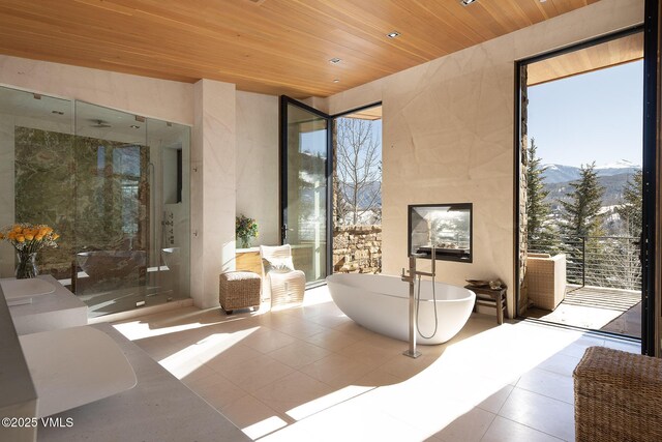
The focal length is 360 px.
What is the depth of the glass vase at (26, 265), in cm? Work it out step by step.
Edge pixels: (26, 252), (26, 278)
True size ≈ 16.6 cm
Size in pixels = 278 − 252 = 26 px
Depth = focal length × true size / size in pixels = 360 × 16.6 / 26 = 229.8 cm
